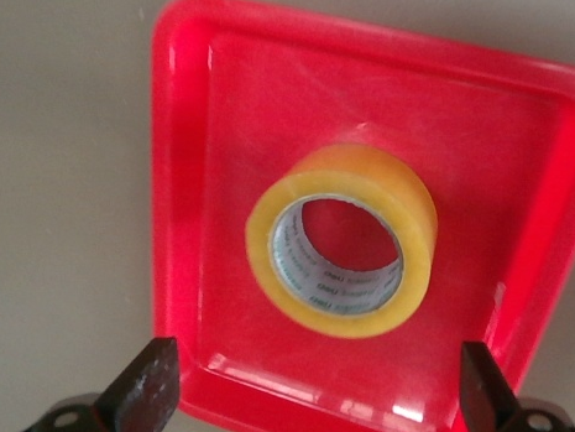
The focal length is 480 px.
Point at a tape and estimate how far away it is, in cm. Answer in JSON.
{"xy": [334, 300], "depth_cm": 31.1}
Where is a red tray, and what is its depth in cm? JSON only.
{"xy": [510, 138], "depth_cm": 28.1}
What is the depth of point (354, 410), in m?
0.39
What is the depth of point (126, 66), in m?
0.33
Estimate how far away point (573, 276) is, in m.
0.30
